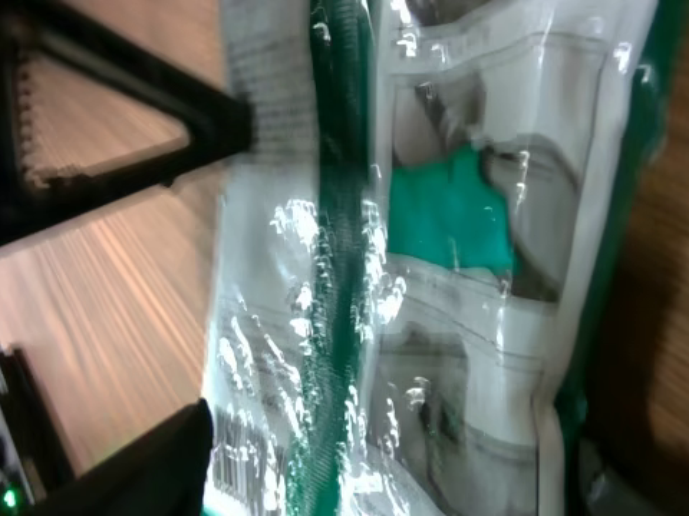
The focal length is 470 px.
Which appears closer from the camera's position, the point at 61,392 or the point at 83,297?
the point at 83,297

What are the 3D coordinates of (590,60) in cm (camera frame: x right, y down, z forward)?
(4.0, -3.2, 7.2)

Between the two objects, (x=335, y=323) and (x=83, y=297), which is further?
(x=83, y=297)

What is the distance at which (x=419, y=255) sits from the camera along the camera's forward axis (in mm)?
98

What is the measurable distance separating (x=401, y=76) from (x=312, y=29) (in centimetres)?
3.3

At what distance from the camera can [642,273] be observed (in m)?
0.078

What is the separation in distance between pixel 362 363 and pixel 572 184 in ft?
0.212

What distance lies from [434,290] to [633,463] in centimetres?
4.9

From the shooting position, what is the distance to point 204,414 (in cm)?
9.2

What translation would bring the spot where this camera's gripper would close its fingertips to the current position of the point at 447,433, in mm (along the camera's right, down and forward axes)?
(15, 2, 1)

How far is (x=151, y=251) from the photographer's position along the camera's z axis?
21.6 cm

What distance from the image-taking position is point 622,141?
7.2cm

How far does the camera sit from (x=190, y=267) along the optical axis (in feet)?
0.628

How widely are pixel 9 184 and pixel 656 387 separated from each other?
133 millimetres

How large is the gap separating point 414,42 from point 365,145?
0.025 m

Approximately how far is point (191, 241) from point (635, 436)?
0.527 ft

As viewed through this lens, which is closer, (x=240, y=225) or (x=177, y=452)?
(x=177, y=452)

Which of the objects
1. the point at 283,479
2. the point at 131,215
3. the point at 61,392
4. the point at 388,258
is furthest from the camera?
the point at 61,392

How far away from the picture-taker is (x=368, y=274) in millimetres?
111

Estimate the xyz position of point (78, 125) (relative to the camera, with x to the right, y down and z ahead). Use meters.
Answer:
(-0.147, -0.073, 0.265)

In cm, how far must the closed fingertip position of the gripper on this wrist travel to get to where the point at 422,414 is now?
1.3

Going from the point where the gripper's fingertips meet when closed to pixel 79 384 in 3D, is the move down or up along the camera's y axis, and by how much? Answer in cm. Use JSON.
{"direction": "down", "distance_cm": 5.0}

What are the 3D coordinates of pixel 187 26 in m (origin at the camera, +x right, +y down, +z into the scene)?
(-0.058, -0.085, 0.174)

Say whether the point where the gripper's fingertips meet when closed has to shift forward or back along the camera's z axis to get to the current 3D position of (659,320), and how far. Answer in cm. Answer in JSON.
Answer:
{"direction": "back", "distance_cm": 1.8}

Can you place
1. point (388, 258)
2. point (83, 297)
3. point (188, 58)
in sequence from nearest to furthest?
1. point (388, 258)
2. point (188, 58)
3. point (83, 297)

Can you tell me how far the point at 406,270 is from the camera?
0.101 meters

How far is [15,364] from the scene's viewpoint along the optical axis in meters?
0.420
